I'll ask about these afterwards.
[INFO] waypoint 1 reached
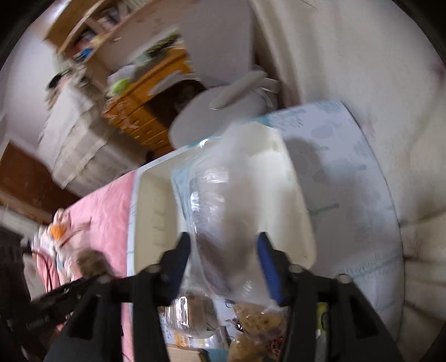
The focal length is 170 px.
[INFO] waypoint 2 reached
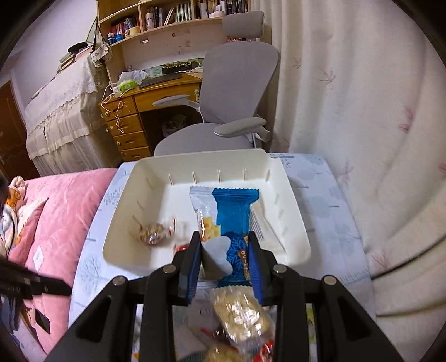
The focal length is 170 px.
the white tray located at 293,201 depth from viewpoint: 26 cm.
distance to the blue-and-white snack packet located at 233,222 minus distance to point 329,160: -32 cm.
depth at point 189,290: 7 cm.
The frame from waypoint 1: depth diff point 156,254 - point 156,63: -52 cm.
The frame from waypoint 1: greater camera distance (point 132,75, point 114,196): Point 132,75.
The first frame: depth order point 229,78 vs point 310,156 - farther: Point 229,78.
